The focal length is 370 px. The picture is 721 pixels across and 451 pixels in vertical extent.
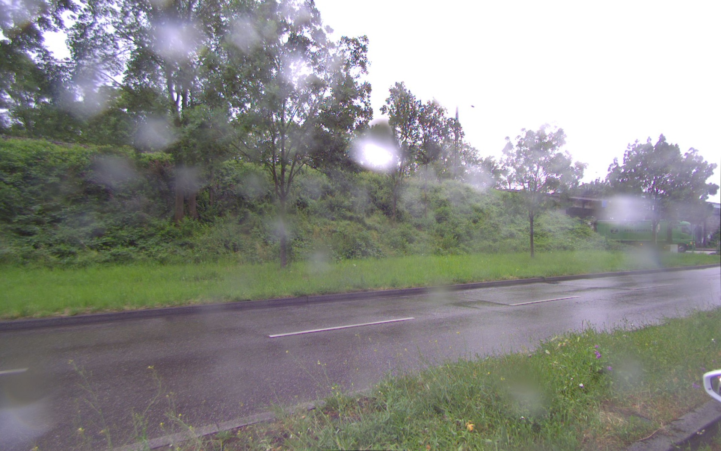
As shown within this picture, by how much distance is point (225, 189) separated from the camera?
21.1m

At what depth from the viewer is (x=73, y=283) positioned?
30.7ft

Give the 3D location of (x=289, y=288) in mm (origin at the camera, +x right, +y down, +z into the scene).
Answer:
(-1949, 1548, 9815)

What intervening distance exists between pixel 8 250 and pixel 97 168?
24.3ft

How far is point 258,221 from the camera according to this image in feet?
61.5

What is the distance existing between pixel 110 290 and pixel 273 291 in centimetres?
359

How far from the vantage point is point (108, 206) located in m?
16.3

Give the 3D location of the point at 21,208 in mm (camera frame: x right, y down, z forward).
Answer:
(-14048, -768, 15176)

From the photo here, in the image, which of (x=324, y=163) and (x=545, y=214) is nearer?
(x=324, y=163)

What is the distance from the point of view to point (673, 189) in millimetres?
26010

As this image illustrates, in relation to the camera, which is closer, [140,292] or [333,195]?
[140,292]

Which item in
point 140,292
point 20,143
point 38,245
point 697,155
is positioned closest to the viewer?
point 140,292

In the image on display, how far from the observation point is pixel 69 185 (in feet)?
54.5

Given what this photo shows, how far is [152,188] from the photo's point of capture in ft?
59.8

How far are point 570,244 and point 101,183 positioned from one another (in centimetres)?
2937

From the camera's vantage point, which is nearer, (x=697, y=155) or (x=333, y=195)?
(x=333, y=195)

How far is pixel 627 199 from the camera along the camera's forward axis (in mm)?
31401

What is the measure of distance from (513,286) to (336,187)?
25.9 ft

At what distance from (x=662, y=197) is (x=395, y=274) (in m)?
25.1

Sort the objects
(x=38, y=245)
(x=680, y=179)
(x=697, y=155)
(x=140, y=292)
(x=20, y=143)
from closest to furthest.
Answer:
1. (x=140, y=292)
2. (x=38, y=245)
3. (x=20, y=143)
4. (x=697, y=155)
5. (x=680, y=179)

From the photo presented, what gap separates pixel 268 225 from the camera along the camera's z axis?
18.3m

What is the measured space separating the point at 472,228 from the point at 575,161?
27.3 feet

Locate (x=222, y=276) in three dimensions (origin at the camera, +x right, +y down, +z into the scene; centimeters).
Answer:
(-434, 145, 1144)
